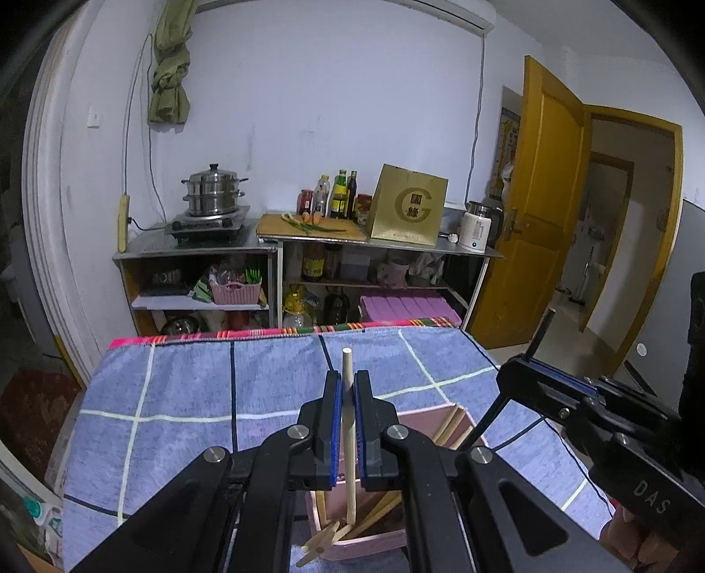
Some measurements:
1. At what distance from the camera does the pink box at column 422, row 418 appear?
around 0.227 meters
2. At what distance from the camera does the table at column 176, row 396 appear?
around 0.331 meters
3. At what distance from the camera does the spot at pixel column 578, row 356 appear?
around 1.790 meters
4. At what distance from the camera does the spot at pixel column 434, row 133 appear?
around 1.272 meters
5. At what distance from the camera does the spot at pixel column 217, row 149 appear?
around 1.107 meters
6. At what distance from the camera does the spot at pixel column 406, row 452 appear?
around 0.070 meters
